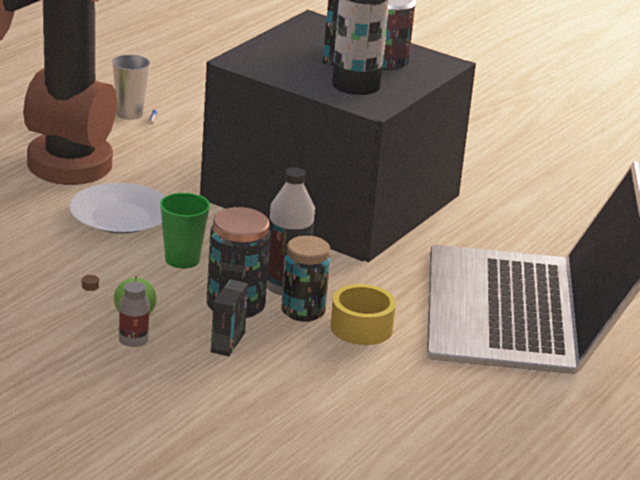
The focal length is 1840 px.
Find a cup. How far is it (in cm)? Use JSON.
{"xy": [183, 228], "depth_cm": 277.6}
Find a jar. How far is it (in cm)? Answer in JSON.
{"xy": [306, 278], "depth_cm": 267.0}
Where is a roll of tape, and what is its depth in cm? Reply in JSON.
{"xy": [363, 314], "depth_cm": 265.2}
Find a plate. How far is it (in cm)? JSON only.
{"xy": [118, 207], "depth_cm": 296.6}
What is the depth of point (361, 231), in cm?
286.0
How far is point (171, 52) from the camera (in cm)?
352.7
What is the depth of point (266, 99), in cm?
286.3
